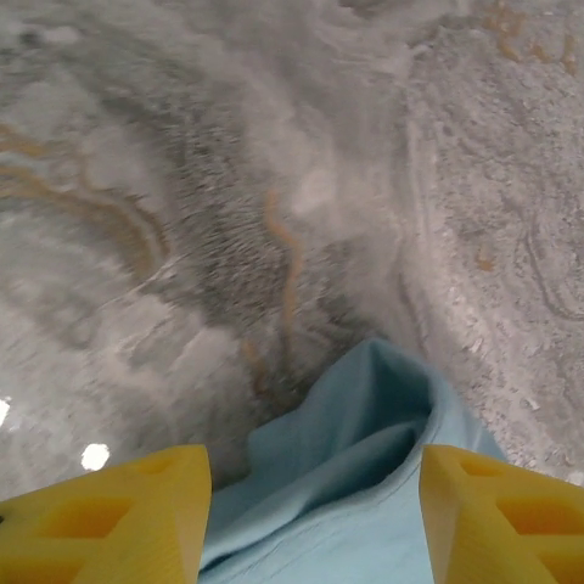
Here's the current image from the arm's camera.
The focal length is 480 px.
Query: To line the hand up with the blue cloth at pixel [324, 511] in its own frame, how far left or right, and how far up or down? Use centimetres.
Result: 0.3 cm to the right; 2.8 cm down
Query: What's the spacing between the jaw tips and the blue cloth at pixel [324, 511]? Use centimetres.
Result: 3.1 cm
